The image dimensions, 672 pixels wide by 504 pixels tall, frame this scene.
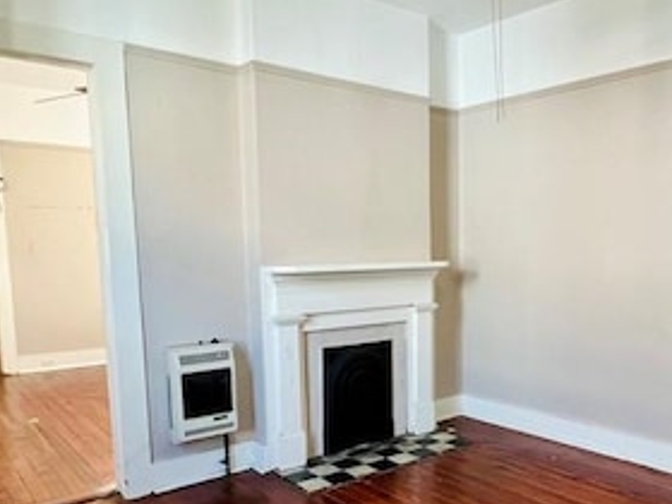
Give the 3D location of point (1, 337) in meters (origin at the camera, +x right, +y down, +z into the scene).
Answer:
(-3.14, 0.89, 6.71)

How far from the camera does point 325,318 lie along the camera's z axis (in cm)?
362

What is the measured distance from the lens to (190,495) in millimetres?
3243

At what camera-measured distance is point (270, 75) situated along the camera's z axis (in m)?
3.54

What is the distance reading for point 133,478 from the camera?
326 centimetres

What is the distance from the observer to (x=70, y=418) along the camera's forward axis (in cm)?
481

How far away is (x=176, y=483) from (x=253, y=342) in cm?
84

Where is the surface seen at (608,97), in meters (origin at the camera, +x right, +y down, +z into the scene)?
(1.59, -0.89, 3.31)

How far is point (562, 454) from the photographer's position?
3.37 m

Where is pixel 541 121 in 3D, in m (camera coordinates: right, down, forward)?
(1.34, -0.83, 3.73)

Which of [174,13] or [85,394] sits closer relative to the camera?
[174,13]

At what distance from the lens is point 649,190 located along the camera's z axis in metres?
3.09

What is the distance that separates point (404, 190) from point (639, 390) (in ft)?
6.32

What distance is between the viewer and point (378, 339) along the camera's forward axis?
383cm

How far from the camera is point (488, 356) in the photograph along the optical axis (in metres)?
4.15

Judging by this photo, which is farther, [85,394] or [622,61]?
[85,394]

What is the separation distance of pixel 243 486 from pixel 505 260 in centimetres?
216

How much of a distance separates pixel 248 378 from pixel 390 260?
1.12m

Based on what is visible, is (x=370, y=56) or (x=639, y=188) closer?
(x=639, y=188)

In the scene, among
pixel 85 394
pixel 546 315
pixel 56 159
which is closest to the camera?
pixel 546 315

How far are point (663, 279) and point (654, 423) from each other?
2.70ft

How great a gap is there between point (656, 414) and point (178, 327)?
2.66 meters

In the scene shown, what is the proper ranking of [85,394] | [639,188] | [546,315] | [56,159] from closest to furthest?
[639,188]
[546,315]
[85,394]
[56,159]
